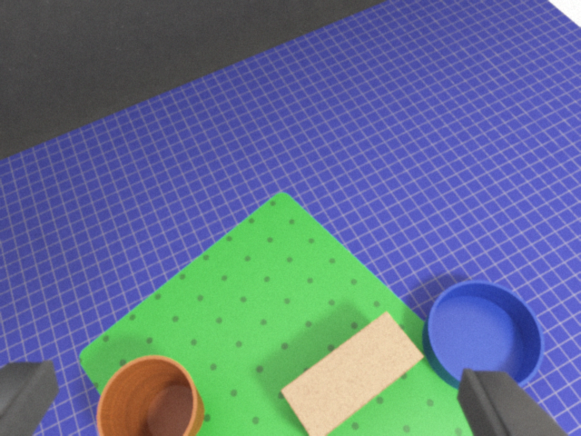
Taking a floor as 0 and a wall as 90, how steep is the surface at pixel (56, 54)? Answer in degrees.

90

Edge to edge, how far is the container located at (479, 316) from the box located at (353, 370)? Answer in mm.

18

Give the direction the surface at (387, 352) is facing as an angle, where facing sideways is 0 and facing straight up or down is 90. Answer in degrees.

90

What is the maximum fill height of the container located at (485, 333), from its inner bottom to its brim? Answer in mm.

38

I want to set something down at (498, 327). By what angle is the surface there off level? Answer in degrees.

0

